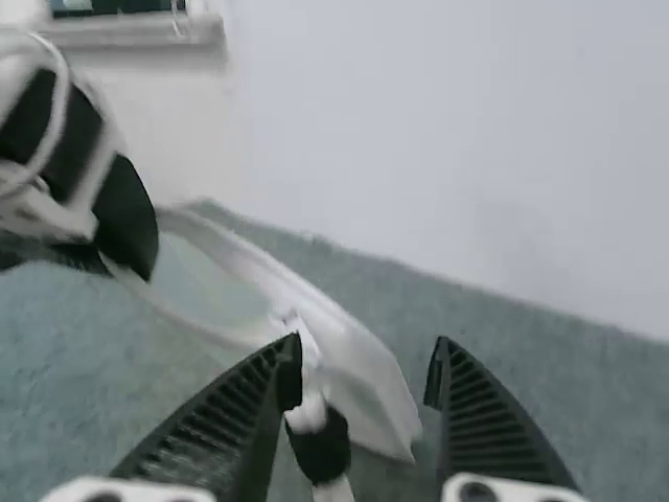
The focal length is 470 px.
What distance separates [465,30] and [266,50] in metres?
0.24

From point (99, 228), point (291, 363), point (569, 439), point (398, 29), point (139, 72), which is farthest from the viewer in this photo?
point (139, 72)

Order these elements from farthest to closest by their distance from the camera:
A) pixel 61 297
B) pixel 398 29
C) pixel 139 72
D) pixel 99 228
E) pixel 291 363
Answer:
1. pixel 139 72
2. pixel 61 297
3. pixel 398 29
4. pixel 99 228
5. pixel 291 363

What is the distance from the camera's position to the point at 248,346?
191mm

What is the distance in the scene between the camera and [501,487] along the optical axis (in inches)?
2.87

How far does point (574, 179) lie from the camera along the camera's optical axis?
39.8 centimetres

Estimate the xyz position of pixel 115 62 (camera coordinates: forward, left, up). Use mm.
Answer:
(718, 348, 287)

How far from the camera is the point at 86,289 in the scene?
0.52m

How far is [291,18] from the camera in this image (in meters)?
0.50

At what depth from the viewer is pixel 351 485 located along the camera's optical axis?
308 millimetres

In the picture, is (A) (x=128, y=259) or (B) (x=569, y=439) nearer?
(A) (x=128, y=259)

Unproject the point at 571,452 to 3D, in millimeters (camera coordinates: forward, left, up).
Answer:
(325, -156, -138)

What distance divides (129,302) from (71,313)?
5.5 centimetres

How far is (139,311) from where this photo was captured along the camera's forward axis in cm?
48.5

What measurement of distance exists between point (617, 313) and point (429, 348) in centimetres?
17.1

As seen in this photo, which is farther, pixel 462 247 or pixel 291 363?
pixel 462 247

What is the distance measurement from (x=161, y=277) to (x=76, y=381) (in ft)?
0.94

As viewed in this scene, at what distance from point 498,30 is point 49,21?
707 mm

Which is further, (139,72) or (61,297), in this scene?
(139,72)

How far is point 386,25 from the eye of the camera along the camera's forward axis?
0.45 meters

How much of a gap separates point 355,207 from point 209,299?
14.63 inches

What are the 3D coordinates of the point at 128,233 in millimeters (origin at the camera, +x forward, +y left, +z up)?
(163, 75, 6)

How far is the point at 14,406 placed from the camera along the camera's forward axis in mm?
379
